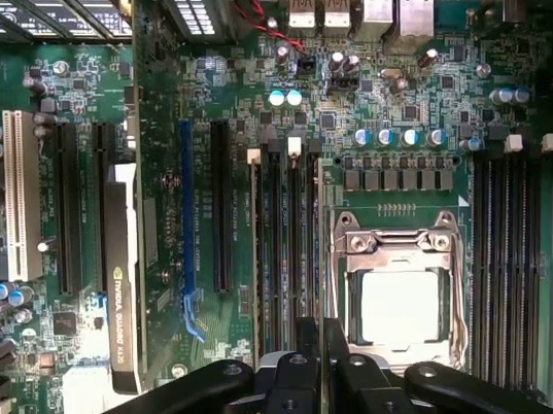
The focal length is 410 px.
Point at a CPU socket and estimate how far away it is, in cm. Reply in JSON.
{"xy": [396, 283], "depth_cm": 22.0}
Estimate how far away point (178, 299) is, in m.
0.198
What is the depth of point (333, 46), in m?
0.219
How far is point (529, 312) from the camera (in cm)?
22.9
